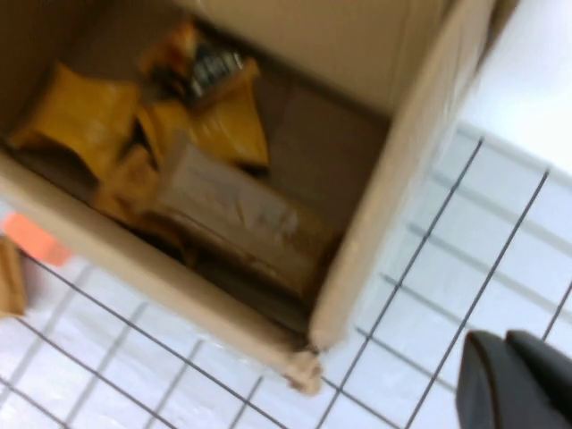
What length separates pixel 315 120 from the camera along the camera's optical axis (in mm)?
398

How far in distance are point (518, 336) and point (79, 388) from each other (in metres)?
0.331

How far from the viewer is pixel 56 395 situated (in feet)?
1.215

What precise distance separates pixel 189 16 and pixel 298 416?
0.967 ft

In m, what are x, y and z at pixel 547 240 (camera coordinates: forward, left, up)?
(0.368, -0.177, -0.010)

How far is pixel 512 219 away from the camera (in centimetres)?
37.2

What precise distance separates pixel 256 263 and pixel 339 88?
141 millimetres

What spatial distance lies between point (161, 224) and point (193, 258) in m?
0.031

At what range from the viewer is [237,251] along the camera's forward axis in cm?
33.0

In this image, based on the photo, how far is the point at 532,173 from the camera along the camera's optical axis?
14.81 inches

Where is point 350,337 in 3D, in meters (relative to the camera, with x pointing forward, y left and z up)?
(0.366, -0.045, -0.075)

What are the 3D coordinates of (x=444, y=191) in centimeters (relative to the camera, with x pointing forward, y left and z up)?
(37.9, -11.2, 2.4)

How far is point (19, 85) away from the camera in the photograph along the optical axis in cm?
39.3

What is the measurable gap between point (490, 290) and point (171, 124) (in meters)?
0.242

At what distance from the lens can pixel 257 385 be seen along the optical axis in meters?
0.364

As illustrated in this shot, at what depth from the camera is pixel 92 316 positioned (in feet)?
1.242

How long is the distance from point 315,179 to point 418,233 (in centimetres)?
8.2

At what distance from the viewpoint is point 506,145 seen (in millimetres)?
378
